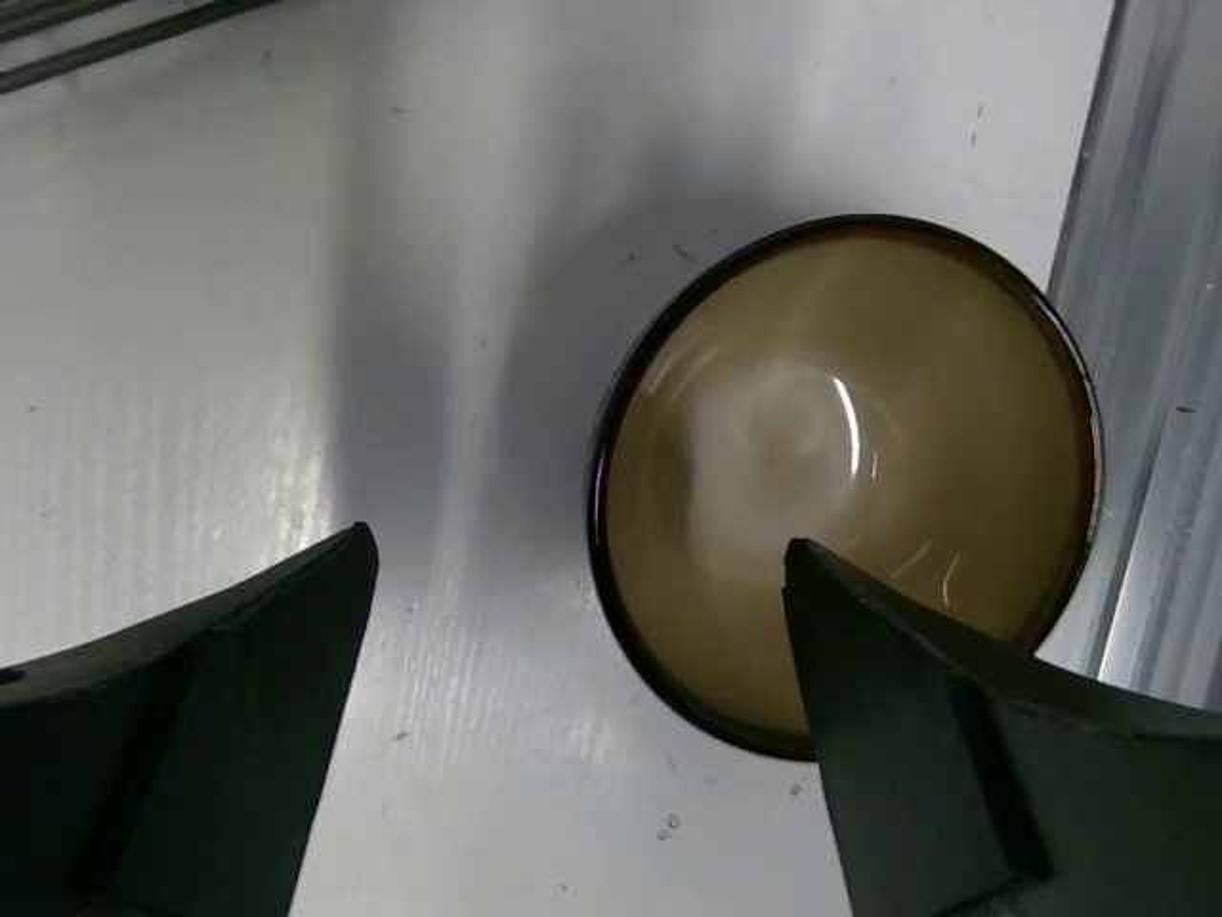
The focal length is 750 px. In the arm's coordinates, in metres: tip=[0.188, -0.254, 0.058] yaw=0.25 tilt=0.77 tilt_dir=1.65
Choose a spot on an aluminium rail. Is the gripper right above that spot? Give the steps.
Aluminium rail: pixel (1146, 383)
Spot straight below the gripper: (578, 551)
Offset right in the picture ≈ 0.179 m
Offset up in the picture ≈ 0.035 m
Picture right, in the arm's axes = (cos(yaw), sin(yaw)) = (cos(0.25), sin(0.25)) = (0.969, 0.247)
Picture up, in the arm's axes = (-sin(yaw), cos(yaw)) = (-0.247, 0.969)
Move = offset right × picture right + offset up × picture up = 0.179 × (0.969, 0.247) + 0.035 × (-0.247, 0.969) = (0.165, 0.078) m
Goal = tip + move = (0.188, -0.254) + (0.165, 0.078) = (0.353, -0.176) m
Distance to move = √(0.165² + 0.078²) = 0.183 m
Lined up (within 0.02 m)? 0.183 ≥ 0.02, so no
